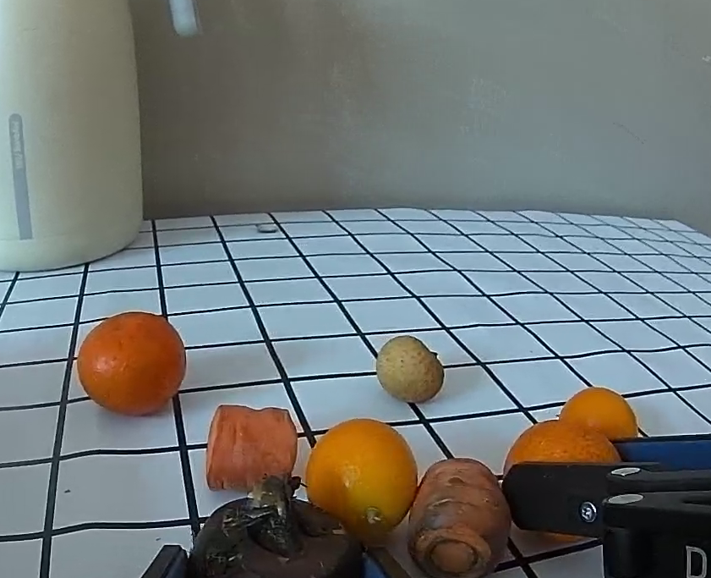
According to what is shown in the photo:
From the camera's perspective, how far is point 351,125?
55.4 centimetres

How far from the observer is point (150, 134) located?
0.500m

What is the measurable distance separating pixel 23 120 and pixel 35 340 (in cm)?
14.7

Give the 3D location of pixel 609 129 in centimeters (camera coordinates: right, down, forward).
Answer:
(27.7, -18.2, 63.7)

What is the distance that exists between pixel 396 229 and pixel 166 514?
357 millimetres

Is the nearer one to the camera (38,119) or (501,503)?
(501,503)

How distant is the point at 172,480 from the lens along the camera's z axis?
202 millimetres

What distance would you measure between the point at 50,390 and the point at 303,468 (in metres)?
0.121

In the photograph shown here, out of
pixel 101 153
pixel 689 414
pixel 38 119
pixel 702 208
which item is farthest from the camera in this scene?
pixel 702 208

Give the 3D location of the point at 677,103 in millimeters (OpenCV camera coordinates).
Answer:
(377, -230, 653)

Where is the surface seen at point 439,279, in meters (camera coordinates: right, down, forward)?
(0.054, -0.007, 0.407)

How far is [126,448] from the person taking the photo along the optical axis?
0.217m

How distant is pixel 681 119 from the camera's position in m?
0.662

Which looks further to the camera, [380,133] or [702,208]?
[702,208]

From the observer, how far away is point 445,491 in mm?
167

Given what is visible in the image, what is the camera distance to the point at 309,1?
505mm

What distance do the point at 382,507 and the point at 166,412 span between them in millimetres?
111

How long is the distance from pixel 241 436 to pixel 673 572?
0.444ft

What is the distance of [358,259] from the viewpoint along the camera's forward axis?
0.431 m

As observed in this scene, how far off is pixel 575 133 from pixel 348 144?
0.811 ft

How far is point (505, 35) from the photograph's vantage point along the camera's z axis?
569 millimetres

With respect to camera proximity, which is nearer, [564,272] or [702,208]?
[564,272]

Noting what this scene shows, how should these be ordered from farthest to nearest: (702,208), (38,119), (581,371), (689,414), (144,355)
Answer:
1. (702,208)
2. (38,119)
3. (581,371)
4. (689,414)
5. (144,355)
